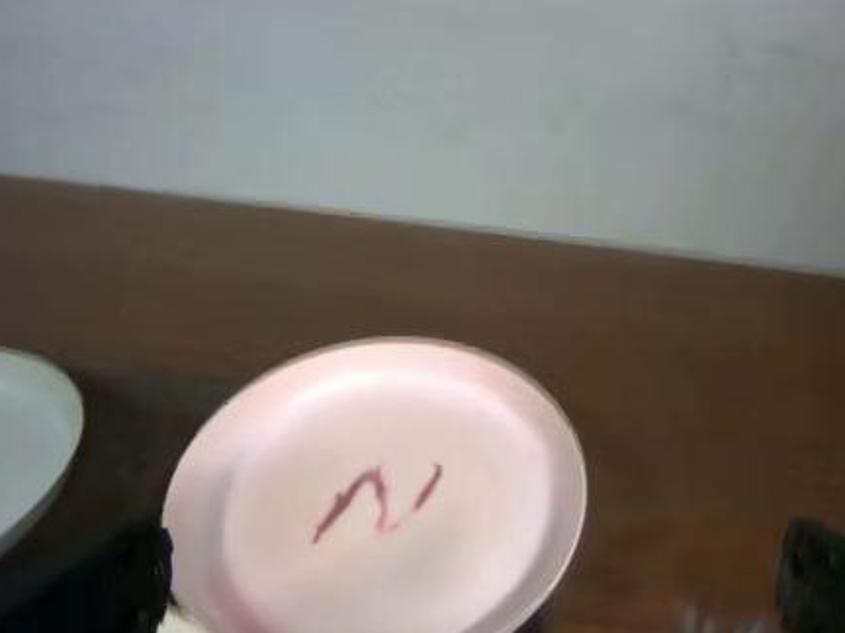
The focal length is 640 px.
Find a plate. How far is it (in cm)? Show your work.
Pixel: (378, 495)
Opposite edges: (165, 504), (583, 504)
Span in pixels = 583 − 165 = 418 px
Real span ≈ 18.6 cm
Depth = focal length × real span ÷ span in pixels = 640 × 18.6 ÷ 418 = 28.5 cm
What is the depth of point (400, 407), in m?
0.352
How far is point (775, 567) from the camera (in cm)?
30.6
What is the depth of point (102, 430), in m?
0.348
